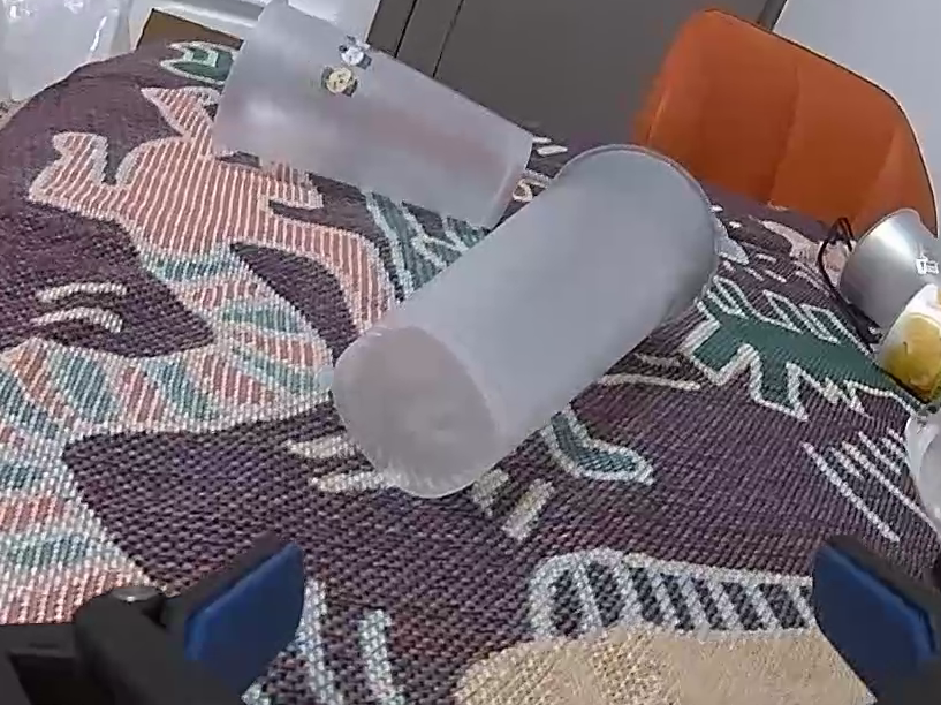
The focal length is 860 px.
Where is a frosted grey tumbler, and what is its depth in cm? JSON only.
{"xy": [613, 251], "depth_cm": 32.4}
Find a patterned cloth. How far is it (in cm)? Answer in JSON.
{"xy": [68, 391], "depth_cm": 22.1}
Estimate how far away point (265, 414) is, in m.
0.247
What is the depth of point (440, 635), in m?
0.208
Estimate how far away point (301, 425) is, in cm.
25.1
